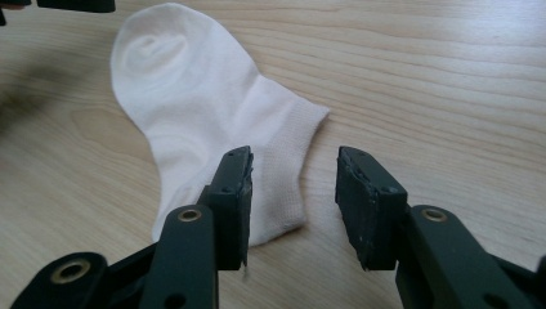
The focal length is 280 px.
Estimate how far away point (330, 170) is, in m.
0.126
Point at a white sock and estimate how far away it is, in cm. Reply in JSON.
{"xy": [205, 107], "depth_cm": 15.0}
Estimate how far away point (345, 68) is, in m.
0.154
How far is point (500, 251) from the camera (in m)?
0.096
